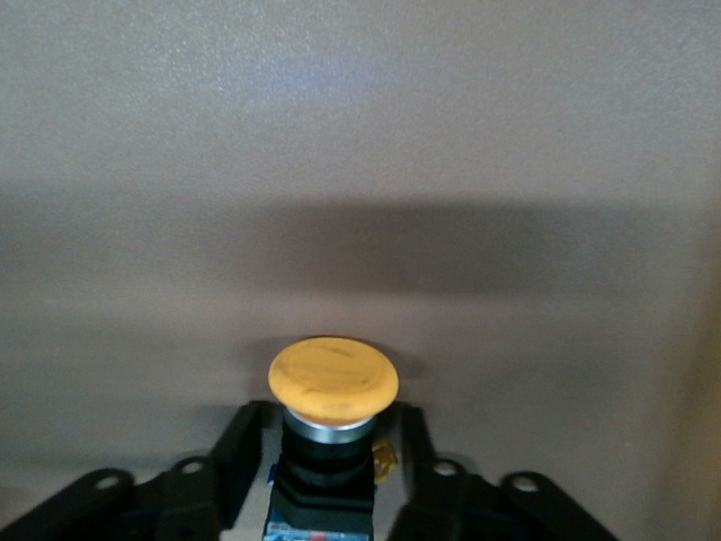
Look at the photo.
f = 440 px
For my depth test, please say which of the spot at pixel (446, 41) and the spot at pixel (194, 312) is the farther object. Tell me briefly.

Probably the spot at pixel (194, 312).

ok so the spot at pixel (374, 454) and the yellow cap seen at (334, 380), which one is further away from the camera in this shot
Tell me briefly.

It would be the spot at pixel (374, 454).

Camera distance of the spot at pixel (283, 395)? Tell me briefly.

Its depth is about 12.1 cm.

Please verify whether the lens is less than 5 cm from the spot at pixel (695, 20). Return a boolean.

False

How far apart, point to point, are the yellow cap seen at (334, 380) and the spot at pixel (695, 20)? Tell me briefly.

Roughly 14.2 cm.

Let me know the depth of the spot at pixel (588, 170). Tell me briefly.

Depth: 13.1 cm.

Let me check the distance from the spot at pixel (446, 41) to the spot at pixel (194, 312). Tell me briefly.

That's roughly 11.3 cm.

